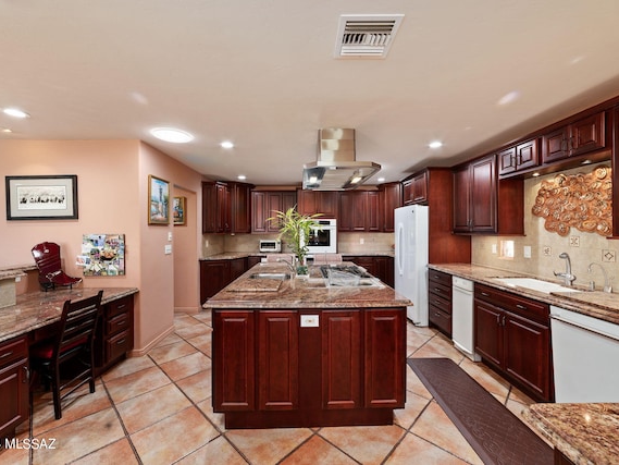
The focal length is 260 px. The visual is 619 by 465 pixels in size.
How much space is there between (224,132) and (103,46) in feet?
4.21

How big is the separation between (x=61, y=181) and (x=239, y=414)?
3.09m

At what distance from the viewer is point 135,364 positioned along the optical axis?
279 centimetres

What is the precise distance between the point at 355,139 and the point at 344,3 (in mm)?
1558

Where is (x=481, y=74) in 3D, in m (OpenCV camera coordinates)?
(1.13, -1.04, 1.71)

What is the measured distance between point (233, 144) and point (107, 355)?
2.55m

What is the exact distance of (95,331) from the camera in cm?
227

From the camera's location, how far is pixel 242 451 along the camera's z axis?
5.54 ft

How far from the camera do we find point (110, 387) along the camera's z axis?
2.38 meters

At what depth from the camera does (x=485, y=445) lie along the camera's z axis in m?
1.72

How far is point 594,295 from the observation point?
1.98m

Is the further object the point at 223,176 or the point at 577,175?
the point at 223,176

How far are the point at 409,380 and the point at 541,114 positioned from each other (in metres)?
2.71

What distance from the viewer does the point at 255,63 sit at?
1593 mm

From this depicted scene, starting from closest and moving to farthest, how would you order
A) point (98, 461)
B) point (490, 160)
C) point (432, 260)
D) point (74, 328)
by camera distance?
point (98, 461) → point (74, 328) → point (490, 160) → point (432, 260)

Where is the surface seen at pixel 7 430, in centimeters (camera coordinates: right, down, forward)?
(-196, 128, 168)

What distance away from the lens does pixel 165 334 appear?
3.49 meters

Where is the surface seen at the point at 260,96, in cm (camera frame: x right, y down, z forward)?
(-37, -103, 197)

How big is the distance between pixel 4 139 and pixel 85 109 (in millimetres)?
1576

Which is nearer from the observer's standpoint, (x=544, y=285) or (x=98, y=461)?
(x=98, y=461)

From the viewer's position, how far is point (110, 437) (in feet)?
5.86

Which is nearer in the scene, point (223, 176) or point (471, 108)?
point (471, 108)

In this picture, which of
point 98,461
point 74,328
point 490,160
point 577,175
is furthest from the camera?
point 490,160
